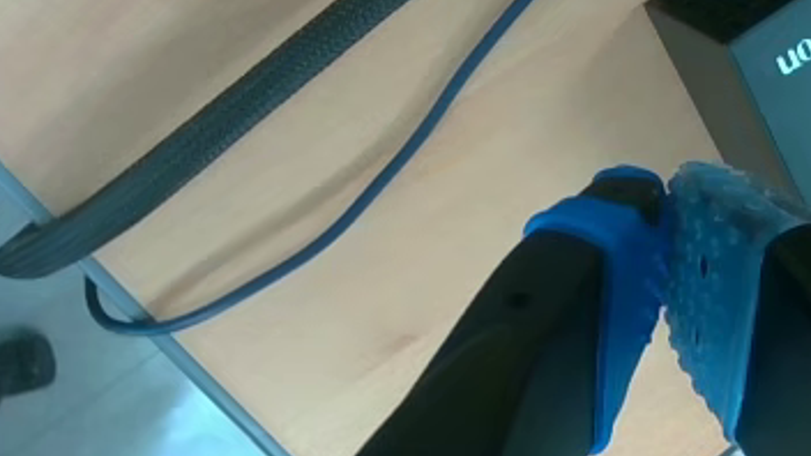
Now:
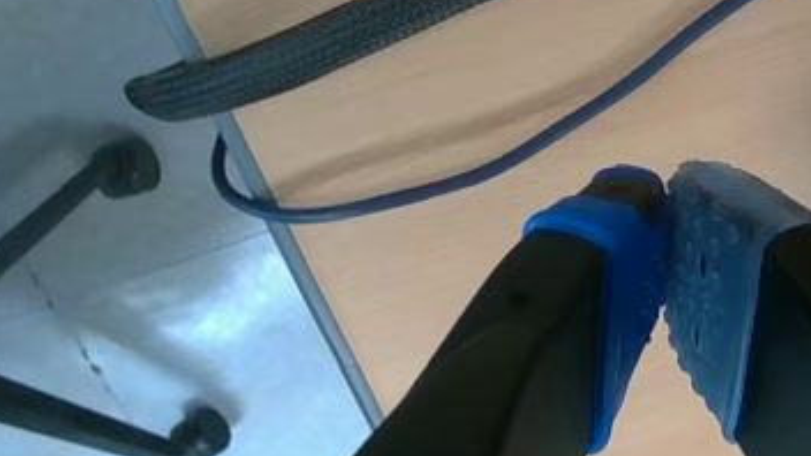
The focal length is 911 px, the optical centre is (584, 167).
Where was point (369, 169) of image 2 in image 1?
[227, 267]
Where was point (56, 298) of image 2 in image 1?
out of view
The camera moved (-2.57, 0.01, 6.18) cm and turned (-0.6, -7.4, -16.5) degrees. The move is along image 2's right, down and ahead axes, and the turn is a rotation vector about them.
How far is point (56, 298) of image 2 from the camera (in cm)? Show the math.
In image 1: out of view, so can't triangulate
Depth ≈ 112.2 cm
